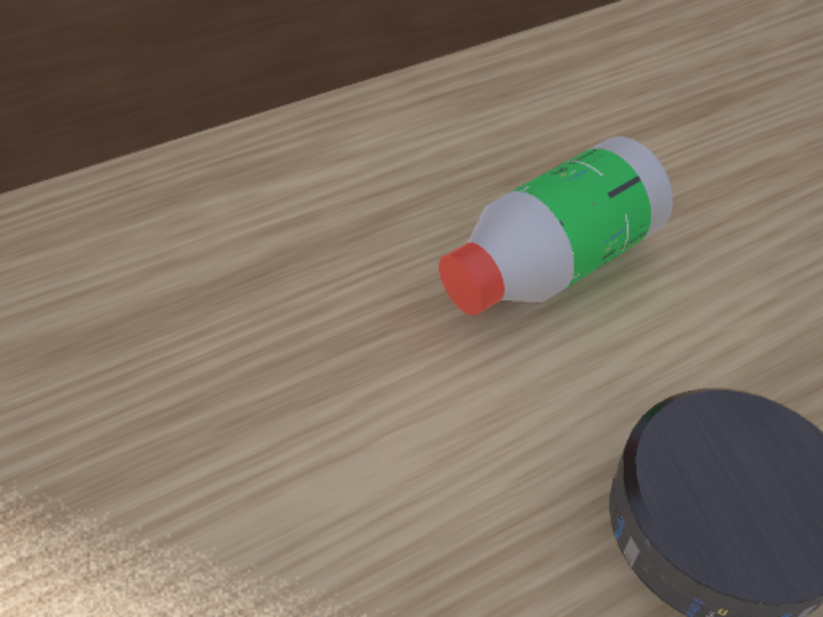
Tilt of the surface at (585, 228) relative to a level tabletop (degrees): 49
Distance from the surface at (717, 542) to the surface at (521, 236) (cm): 14.6
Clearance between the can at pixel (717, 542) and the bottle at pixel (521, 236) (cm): 7.3
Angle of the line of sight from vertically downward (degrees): 41
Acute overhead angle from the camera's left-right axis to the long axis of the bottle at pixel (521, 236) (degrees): 37
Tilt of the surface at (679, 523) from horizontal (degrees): 0
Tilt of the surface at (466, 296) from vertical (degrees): 0
